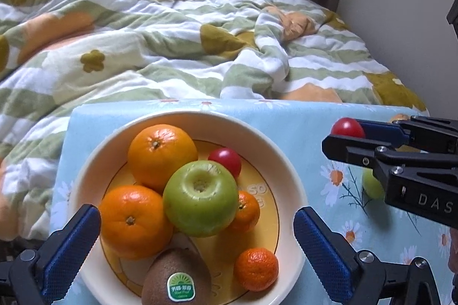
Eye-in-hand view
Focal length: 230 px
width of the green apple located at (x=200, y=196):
0.048 m
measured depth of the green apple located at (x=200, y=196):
0.137 m
